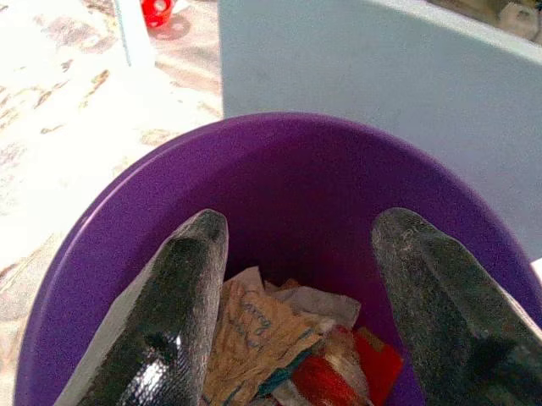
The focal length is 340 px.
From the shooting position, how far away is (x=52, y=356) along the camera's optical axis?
165 millimetres

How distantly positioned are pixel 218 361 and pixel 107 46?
1105mm

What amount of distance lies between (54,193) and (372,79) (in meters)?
0.859

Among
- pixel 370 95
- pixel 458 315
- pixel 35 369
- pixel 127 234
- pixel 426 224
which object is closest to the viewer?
pixel 458 315

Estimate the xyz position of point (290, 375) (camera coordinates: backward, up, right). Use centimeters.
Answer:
(-32.5, -16.7, 2.0)

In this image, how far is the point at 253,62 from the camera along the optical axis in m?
0.352

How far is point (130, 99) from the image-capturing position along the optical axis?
3.308 ft

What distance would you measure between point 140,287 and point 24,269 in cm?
92.9

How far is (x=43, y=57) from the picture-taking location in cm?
106.2

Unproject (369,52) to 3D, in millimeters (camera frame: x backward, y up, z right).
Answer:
(-288, 124, 84)

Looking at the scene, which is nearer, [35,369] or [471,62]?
[35,369]

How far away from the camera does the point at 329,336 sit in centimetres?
35.7

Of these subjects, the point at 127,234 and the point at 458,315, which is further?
the point at 127,234

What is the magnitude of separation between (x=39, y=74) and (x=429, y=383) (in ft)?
4.191

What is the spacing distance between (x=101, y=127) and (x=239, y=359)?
0.847 meters

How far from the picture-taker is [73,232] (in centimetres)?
18.1

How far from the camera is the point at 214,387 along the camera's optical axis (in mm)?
318

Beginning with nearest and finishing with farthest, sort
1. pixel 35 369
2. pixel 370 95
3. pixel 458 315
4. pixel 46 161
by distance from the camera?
pixel 458 315, pixel 35 369, pixel 370 95, pixel 46 161

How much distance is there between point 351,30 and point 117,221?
233mm

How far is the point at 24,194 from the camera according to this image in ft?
2.844

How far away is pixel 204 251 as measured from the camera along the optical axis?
7.4 centimetres

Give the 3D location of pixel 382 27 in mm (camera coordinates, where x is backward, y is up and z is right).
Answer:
(-270, 136, 88)
